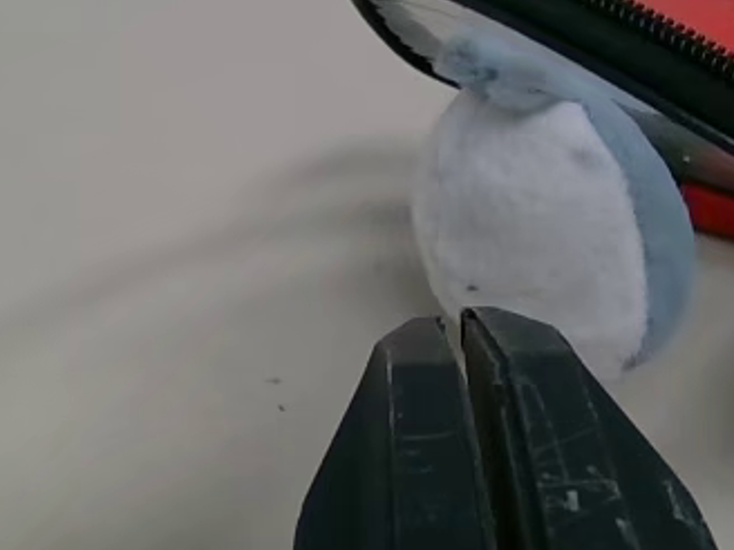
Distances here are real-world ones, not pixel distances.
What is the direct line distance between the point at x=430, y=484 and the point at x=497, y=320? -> 1.1 inches
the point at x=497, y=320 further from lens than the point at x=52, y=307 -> no
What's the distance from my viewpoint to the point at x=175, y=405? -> 7.4 inches
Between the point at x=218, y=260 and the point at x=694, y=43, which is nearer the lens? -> the point at x=694, y=43
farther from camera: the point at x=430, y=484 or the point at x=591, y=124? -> the point at x=591, y=124
